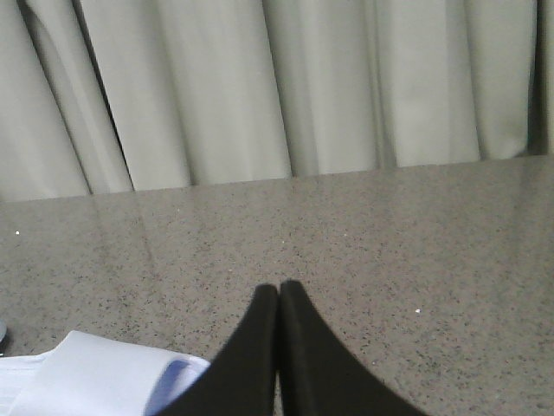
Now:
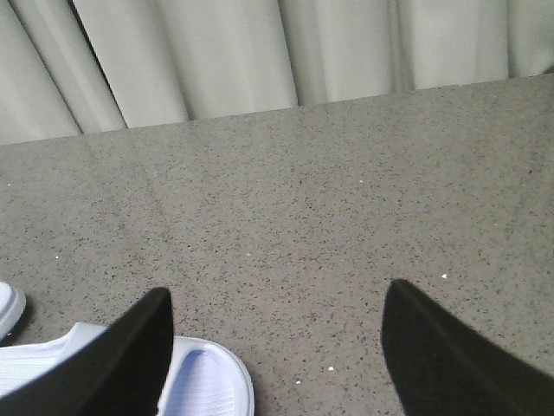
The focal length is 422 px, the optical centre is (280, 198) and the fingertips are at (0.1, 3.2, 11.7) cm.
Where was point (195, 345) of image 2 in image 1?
[179, 356]
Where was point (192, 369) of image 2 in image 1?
[176, 380]
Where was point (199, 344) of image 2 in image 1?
[183, 356]
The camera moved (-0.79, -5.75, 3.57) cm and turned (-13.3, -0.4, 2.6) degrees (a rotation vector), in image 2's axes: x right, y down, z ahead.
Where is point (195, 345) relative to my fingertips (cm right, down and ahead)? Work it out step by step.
Same point in image 1: (179, 356)
Lens distortion: small
With the camera's turn undone = (179, 356) rotated by (13.3, 0.4, -2.6) degrees = (192, 255)
Disparity in y = 255 − 345 = -90 px
Pixels from centre = 255 − 198 = 57 px
Depth = (focal length × move down − pixels from centre × move ahead) / disparity = (422 × (-5.75) − 57 × 3.57) / (-90) = (-2426.5 − 203.49) / (-90) = -2629.99 / (-90) = 29.2 cm
Right of the camera ≈ -5.8 cm
Down from the camera ≈ 10.0 cm
From the fingertips = (right, down, depth) − fingertips = (-5.8, 10.0, 29.2) − (0.1, 3.2, 11.7) = (-5.9, 6.8, 17.5) cm
If I closed now, would that point be between the fingertips? no
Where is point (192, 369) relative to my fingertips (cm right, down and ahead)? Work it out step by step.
Same point in image 1: (176, 380)
Lens distortion: small
With the camera's turn undone = (176, 380) rotated by (13.3, 0.4, -2.6) degrees = (192, 277)
Disparity in y = 277 − 369 = -92 px
Pixels from centre = 277 − 198 = 79 px
Depth = (focal length × move down − pixels from centre × move ahead) / disparity = (422 × (-5.75) − 79 × 3.57) / (-92) = (-2426.5 − 282.03) / (-92) = -2708.53 / (-92) = 29.4 cm
Right of the camera ≈ -6.1 cm
Down from the camera ≈ 11.8 cm
From the fingertips = (right, down, depth) − fingertips = (-6.1, 11.8, 29.4) − (0.1, 3.2, 11.7) = (-6.2, 8.6, 17.7) cm
If I closed now, would that point be between the fingertips? no
